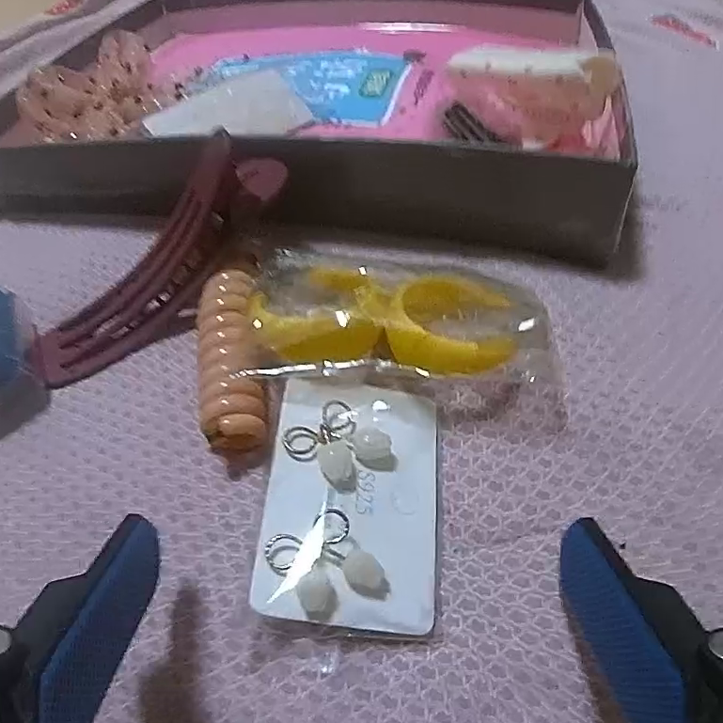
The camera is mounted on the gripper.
How wide does the hand have to open to take the bagged earring card?
1) 4 centimeters 2) 1 centimeter 3) 2 centimeters
Answer: 1) 4 centimeters
How far does the maroon hair comb at pixel <226, 195> sit from the bagged earring card at pixel <346, 551>?
1) 11 centimeters 2) 19 centimeters
Answer: 1) 11 centimeters
Let me know the depth of the maroon hair comb.
1) 16 centimeters 2) 33 centimeters
Answer: 1) 16 centimeters
